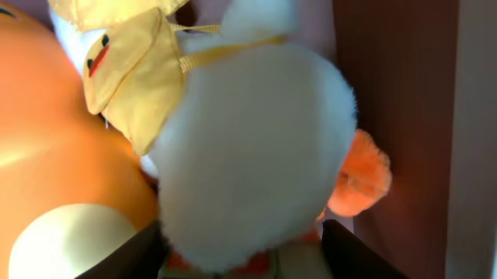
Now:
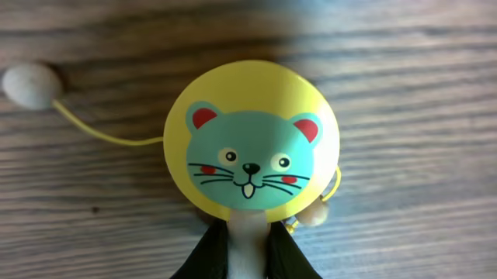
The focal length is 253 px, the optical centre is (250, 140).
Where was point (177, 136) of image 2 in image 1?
out of view
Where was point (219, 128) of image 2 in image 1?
out of view
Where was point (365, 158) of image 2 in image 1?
out of view
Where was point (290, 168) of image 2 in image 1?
out of view
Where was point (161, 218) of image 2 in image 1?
out of view
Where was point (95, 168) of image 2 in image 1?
out of view
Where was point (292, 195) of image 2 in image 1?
out of view
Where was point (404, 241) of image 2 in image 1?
out of view
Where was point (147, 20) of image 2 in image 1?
out of view
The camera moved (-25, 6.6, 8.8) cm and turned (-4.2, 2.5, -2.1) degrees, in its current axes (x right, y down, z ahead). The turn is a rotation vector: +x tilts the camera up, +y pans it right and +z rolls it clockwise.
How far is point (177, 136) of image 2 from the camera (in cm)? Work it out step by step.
Match in image 1: out of view, so can't triangulate
Estimated depth ~ 7.5 cm
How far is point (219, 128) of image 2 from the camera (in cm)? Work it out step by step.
Match in image 1: out of view, so can't triangulate
Estimated depth ~ 7.2 cm
